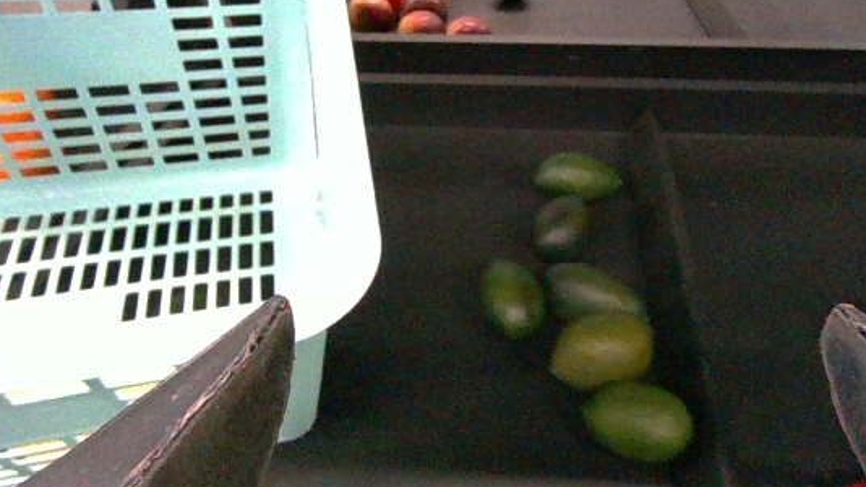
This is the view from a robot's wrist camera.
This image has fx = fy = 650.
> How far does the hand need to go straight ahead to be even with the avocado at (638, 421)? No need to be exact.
24 cm
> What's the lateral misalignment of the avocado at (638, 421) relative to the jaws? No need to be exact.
9 cm to the right
